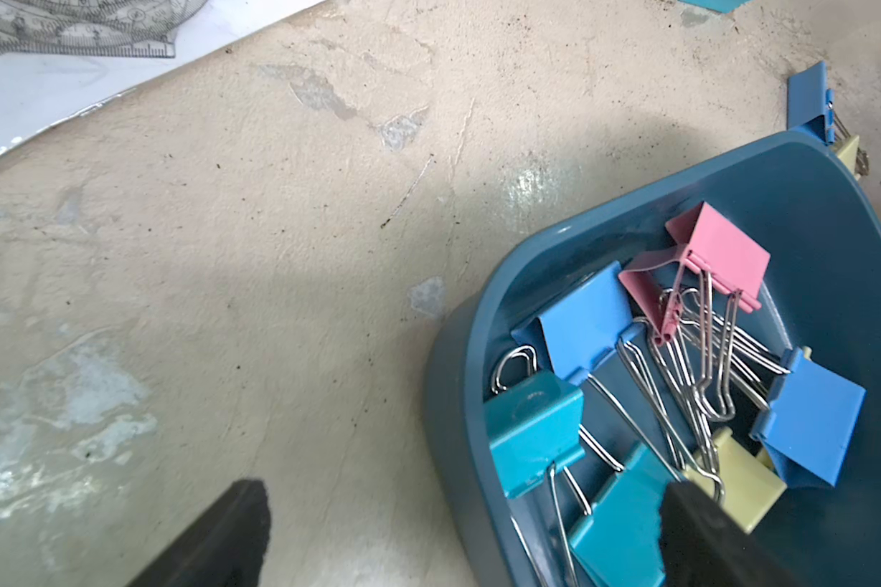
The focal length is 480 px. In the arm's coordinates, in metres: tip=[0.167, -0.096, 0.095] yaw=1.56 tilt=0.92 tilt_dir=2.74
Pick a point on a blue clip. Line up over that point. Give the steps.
Blue clip: at (805, 427)
Where the gripper would land: (371, 472)
Gap right in the picture ≈ 0.184 m
Gap up in the picture ≈ 0.012 m
Picture right, in the arm's axes = (cos(yaw), sin(yaw)) = (cos(1.56), sin(1.56)) = (0.011, 1.000)
Picture up, in the arm's axes = (-sin(yaw), cos(yaw)) = (-1.000, 0.011)
Move = gap right * picture right + gap up * picture up = 0.184 * (0.011, 1.000) + 0.012 * (-1.000, 0.011) = (-0.010, 0.184) m
New position = tip + move = (0.167, -0.096) + (-0.010, 0.184) = (0.157, 0.088) m
Distance to move = sqrt((-0.010)^2 + 0.184^2) = 0.184 m
Lined up to begin with (within 0.02 m)? 0.184 >= 0.02, so no
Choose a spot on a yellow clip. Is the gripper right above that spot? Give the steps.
Yellow clip: at (752, 484)
Where the gripper would land: (371, 472)
Gap right in the picture ≈ 0.166 m
Gap up in the picture ≈ -0.010 m
Picture right, in the arm's axes = (cos(yaw), sin(yaw)) = (cos(1.56), sin(1.56)) = (0.011, 1.000)
Picture up, in the arm's axes = (-sin(yaw), cos(yaw)) = (-1.000, 0.011)
Move = gap right * picture right + gap up * picture up = 0.166 * (0.011, 1.000) + (-0.010) * (-1.000, 0.011) = (0.012, 0.166) m
New position = tip + move = (0.167, -0.096) + (0.012, 0.166) = (0.179, 0.070) m
Distance to move = sqrt(0.012^2 + 0.166^2) = 0.166 m
Lined up (within 0.02 m)? 0.166 >= 0.02, so no
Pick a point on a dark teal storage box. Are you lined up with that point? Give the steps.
Dark teal storage box: at (853, 537)
Where the gripper would land: (371, 472)
Gap right in the picture ≈ 0.192 m
Gap up in the picture ≈ -0.028 m
Picture right, in the arm's axes = (cos(yaw), sin(yaw)) = (cos(1.56), sin(1.56)) = (0.011, 1.000)
Picture up, in the arm's axes = (-sin(yaw), cos(yaw)) = (-1.000, 0.011)
Move = gap right * picture right + gap up * picture up = 0.192 * (0.011, 1.000) + (-0.028) * (-1.000, 0.011) = (0.030, 0.192) m
New position = tip + move = (0.167, -0.096) + (0.030, 0.192) = (0.197, 0.096) m
Distance to move = sqrt(0.030^2 + 0.192^2) = 0.194 m
Lined up (within 0.02 m)? 0.194 >= 0.02, so no
